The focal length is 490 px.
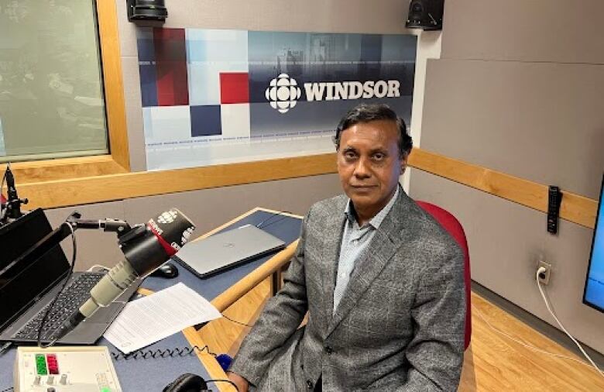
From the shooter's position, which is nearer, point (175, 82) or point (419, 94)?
point (175, 82)

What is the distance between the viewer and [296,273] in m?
1.52

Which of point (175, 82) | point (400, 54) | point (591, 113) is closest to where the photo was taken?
point (591, 113)

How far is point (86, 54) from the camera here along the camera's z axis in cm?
255

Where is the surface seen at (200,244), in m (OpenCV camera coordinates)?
(-0.41, 0.20, 1.99)

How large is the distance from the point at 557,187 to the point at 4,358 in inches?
97.4

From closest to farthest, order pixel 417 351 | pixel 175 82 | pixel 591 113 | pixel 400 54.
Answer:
pixel 417 351 → pixel 591 113 → pixel 175 82 → pixel 400 54

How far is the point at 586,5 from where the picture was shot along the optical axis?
2.31m

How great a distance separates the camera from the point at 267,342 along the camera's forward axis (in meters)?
1.48

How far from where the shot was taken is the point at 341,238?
1419 millimetres

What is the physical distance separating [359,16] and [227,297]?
7.35ft

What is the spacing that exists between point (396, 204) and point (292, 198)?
1951mm

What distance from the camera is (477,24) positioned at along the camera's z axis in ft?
9.48

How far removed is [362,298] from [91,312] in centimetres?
66

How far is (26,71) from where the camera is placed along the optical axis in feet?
7.99

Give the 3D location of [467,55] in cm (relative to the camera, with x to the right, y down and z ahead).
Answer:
(101, -86, 298)

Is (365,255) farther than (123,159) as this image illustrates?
No

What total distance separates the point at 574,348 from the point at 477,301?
62 cm

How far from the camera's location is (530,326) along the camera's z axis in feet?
9.24

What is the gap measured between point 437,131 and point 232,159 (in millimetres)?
1384

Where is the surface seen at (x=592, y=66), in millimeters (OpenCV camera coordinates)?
(1377, -614, 2305)

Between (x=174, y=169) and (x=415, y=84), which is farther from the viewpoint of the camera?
(x=415, y=84)

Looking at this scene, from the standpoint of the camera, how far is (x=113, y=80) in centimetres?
258
